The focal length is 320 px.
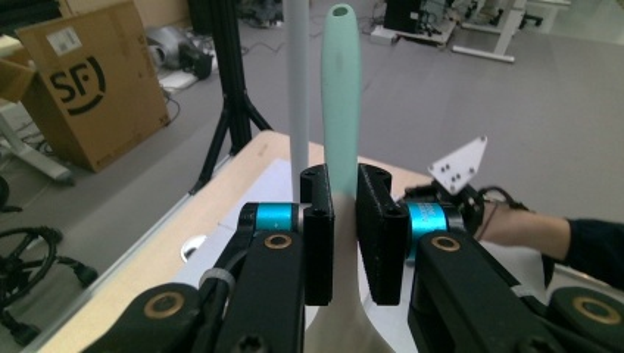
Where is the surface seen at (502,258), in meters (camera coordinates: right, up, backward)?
(0.304, -0.130, -0.506)

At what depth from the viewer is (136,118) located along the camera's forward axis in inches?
64.01

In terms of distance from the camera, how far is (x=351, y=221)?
0.337ft

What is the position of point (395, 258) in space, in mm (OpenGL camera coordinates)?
(21, -21, -80)

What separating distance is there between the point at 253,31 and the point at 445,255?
11.116ft

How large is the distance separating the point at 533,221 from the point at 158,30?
243.5cm

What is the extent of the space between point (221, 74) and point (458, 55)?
2.249 m

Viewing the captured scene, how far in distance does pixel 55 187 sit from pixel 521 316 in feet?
6.085

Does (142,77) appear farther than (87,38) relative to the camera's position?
Yes

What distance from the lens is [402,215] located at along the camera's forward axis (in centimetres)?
7.9

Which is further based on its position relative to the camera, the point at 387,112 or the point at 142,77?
the point at 387,112

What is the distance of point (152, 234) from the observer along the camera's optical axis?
128.0 centimetres

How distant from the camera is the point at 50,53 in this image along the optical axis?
3.924 ft

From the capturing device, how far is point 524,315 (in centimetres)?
5.2

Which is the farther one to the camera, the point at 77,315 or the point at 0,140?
the point at 0,140

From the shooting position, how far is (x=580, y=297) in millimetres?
57

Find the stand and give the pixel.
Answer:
(296,88)

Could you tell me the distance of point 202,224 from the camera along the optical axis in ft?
1.781
